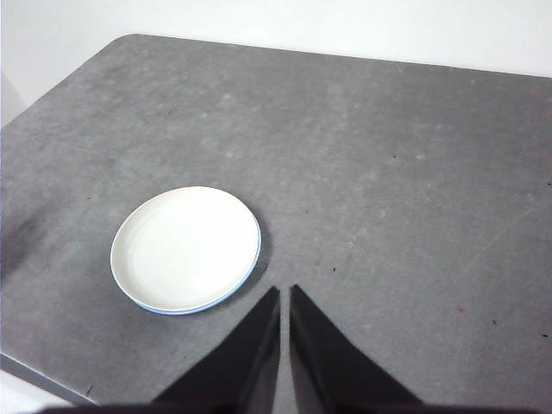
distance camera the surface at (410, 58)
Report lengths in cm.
82 centimeters
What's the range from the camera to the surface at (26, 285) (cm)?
56 centimeters
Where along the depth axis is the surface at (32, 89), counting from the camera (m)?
1.36 meters
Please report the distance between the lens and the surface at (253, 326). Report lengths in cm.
9 centimeters
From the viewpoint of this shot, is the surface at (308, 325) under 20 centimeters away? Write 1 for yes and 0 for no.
1
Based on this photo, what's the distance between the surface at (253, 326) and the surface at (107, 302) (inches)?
20 inches
